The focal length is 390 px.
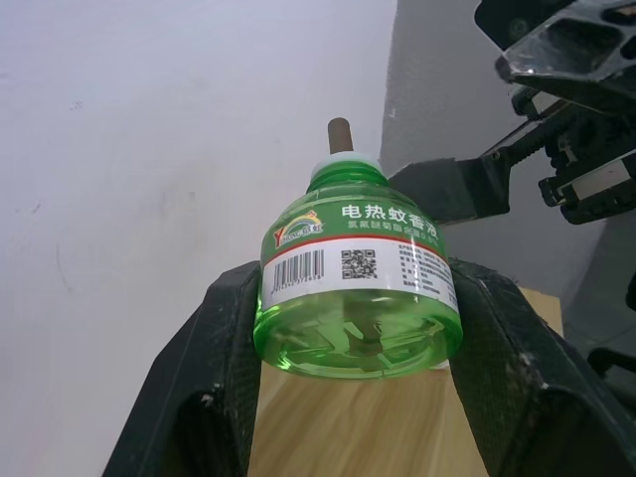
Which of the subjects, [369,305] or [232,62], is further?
[232,62]

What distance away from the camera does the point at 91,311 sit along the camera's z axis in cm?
22.8

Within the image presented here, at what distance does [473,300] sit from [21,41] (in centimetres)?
21.6

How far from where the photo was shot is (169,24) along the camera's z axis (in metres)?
0.24

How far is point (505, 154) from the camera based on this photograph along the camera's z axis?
6.26 inches

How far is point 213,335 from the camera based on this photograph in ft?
0.22

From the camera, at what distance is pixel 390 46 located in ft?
2.03

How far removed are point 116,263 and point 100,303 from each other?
0.03 m

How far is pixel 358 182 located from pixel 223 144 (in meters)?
0.24

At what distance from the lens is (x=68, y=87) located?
0.20 meters

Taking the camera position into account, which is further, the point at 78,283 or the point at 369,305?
the point at 78,283

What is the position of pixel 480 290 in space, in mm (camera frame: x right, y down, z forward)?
(31, 10, 74)

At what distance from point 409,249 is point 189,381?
44 millimetres

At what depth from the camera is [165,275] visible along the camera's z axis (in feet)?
0.90

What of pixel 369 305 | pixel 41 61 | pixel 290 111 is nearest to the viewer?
pixel 369 305

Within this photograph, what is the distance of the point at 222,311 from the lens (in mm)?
72

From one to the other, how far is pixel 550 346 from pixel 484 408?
1.7cm

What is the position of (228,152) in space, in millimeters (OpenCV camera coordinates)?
(-71, -69, 315)

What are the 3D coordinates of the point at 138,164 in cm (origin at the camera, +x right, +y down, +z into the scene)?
(-11.0, -4.5, 24.0)

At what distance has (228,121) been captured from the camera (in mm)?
308

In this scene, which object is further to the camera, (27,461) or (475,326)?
(27,461)

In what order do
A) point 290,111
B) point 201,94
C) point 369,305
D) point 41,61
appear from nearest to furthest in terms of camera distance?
point 369,305 → point 41,61 → point 201,94 → point 290,111

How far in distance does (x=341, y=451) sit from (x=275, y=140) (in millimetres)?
282
